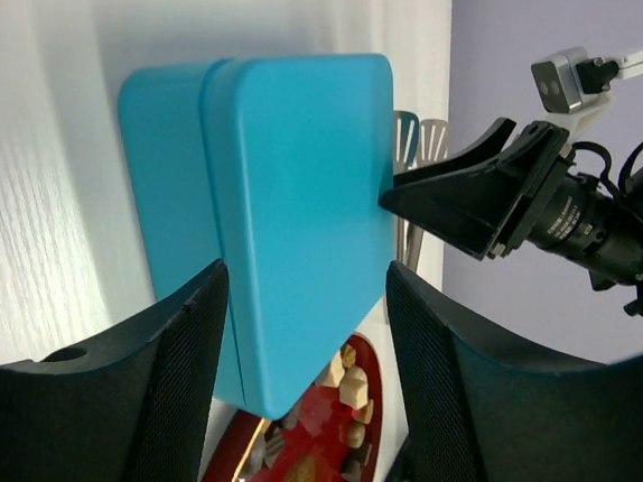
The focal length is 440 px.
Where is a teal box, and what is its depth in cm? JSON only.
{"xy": [259, 159], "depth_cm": 18.7}
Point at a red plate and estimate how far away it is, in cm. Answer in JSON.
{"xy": [313, 454], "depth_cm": 40.8}
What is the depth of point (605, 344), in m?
0.79
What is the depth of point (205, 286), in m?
0.12
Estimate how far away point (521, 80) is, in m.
0.74
